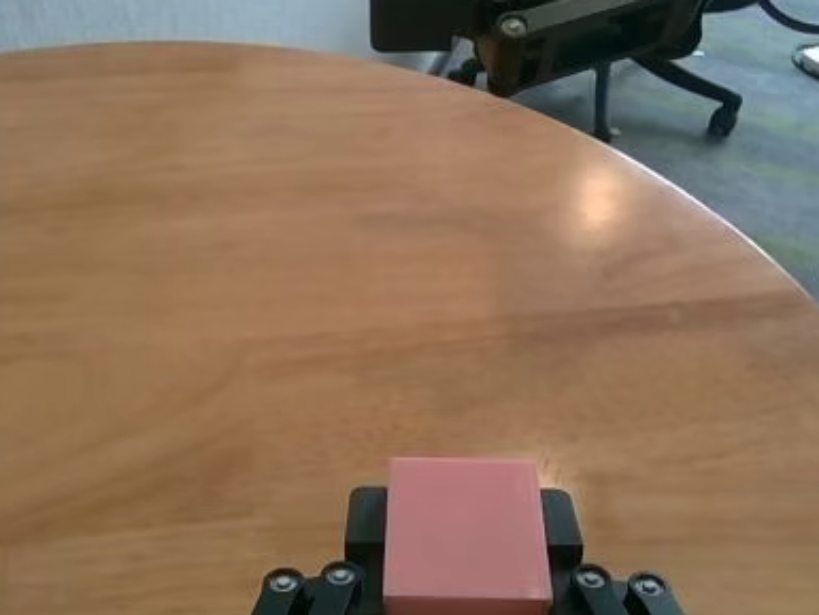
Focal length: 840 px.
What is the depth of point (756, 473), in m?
0.285
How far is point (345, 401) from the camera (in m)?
0.298
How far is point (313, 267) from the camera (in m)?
0.345
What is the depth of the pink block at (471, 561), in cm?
15.1
